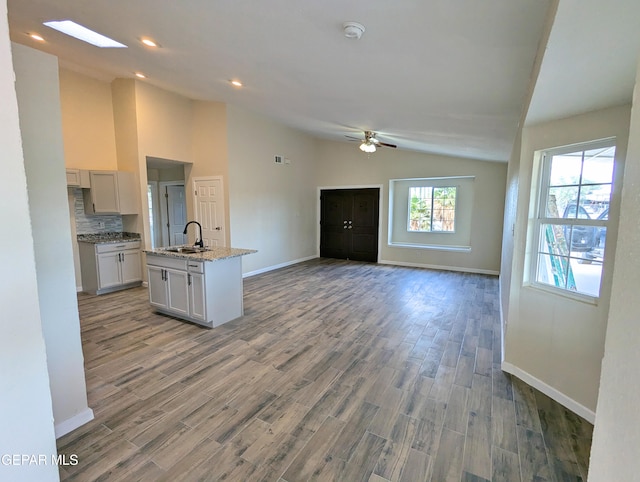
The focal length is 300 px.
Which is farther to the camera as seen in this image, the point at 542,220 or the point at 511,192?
the point at 511,192

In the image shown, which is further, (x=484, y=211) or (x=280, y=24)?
(x=484, y=211)

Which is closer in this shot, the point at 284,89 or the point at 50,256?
the point at 50,256

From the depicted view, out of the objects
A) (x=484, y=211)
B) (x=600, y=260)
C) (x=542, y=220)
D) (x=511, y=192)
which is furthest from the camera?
(x=484, y=211)

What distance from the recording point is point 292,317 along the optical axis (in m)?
4.02

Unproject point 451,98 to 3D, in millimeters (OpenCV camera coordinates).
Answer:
(1210, -1311, 2762)

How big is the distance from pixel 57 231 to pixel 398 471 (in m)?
2.49

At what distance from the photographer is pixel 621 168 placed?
190 cm

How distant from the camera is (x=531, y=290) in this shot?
252cm

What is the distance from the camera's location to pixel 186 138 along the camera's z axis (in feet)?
19.4

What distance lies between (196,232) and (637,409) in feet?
21.3

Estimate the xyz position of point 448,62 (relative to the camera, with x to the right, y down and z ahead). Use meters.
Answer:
(0.90, -1.25, 2.11)

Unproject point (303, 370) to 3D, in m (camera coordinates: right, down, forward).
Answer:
(-0.15, 1.18, 2.73)

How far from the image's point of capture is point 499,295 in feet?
16.3

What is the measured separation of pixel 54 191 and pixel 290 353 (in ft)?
7.57

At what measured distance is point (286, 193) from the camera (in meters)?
7.28

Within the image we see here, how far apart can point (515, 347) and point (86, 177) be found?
6.34 metres

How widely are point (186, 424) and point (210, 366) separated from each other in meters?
0.75

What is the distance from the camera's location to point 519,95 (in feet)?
7.98

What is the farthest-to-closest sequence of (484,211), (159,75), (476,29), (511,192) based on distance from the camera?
(484,211) → (159,75) → (511,192) → (476,29)

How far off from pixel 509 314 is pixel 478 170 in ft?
15.4

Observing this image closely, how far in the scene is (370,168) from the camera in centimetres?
770

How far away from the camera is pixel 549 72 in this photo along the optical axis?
153cm
